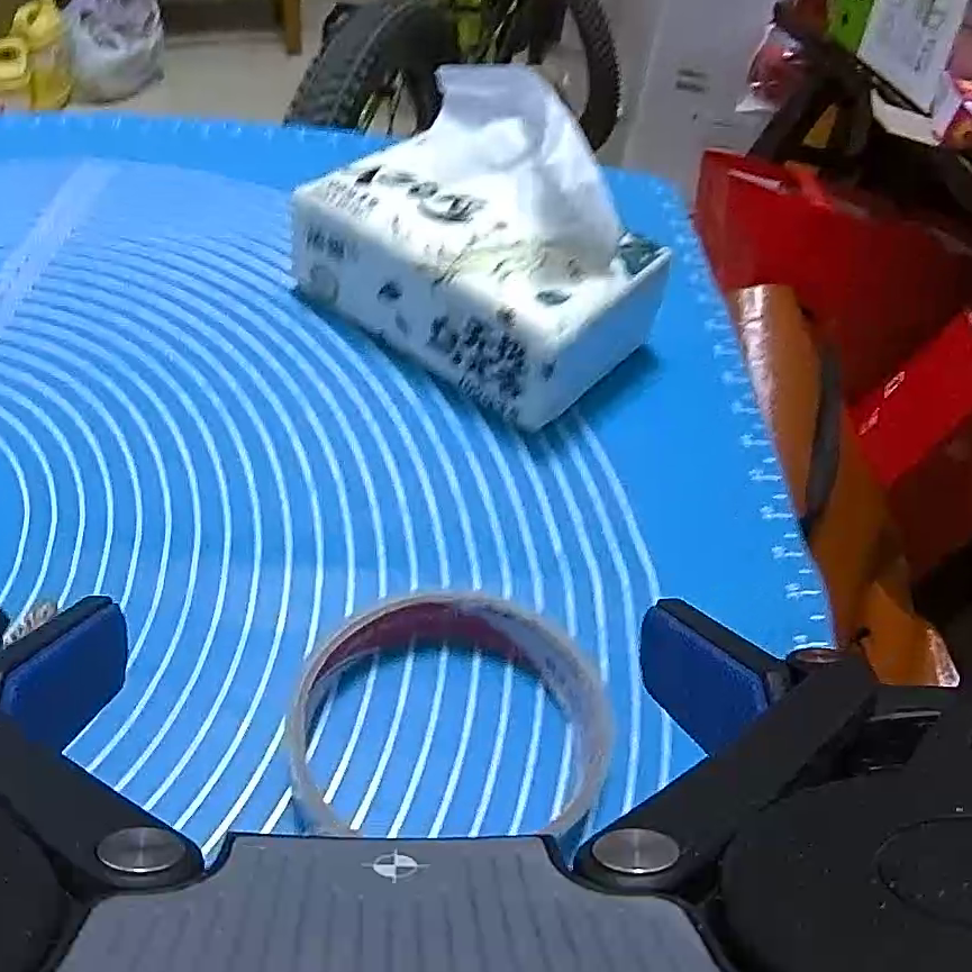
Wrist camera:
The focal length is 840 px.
Prompt: The tape roll @ <477, 620> is how far from the tissue pack @ <445, 271>? Reply in plain English.
Response: The straight-line distance between the tissue pack @ <445, 271> and the tape roll @ <477, 620> is 12.6 centimeters.

Prompt: Is the tissue pack small enough across to fit a 4 centimeters opening?
Response: no

Prompt: How much does the tissue pack measure along its longest side? Reply in plain English.
Response: The longest measurement of the tissue pack is around 14.9 centimeters.

Prompt: What distance separates the tissue pack from the camera? Reply in plain English.
Response: The range from the camera to the tissue pack is 29.8 centimeters.

Prompt: How far is the tape roll @ <477, 620> from me, looking through this camera? Reply in plain English.
Response: The depth of the tape roll @ <477, 620> is 23.9 centimeters.

